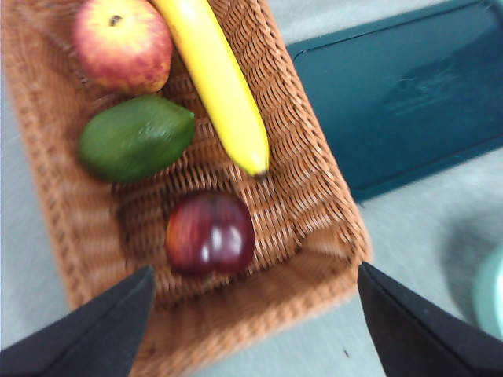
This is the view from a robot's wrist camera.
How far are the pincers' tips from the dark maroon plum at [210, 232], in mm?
118

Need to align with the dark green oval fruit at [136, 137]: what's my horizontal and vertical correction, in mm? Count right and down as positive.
(-84, -18)

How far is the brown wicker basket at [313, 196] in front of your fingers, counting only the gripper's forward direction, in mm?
148

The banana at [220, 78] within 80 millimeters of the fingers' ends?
no

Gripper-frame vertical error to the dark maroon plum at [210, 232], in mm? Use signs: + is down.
39

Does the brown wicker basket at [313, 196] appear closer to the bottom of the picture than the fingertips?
no

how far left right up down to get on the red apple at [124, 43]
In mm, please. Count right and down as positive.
(-91, -78)

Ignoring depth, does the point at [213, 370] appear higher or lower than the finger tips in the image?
lower

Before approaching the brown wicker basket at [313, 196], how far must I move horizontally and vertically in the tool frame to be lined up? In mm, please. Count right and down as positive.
(42, 30)

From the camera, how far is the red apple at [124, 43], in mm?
244

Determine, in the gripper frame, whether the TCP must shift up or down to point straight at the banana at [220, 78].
up

